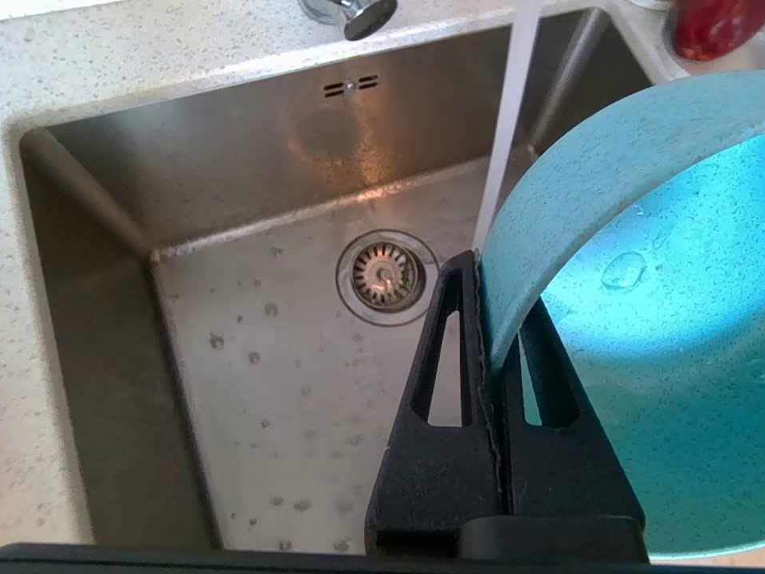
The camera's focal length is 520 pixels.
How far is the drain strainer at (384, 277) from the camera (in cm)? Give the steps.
Physical span ≈ 11.0 cm
Edges: (370, 322), (400, 232)
Span in pixels = √((400 − 370)² + (322 − 232)²) = 95 px
Distance from the camera = focal length × physical span ÷ span in pixels = 520 × 11.0 ÷ 95 = 60.2 cm
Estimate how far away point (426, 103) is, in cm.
49.9
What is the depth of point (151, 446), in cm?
39.1
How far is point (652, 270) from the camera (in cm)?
15.1
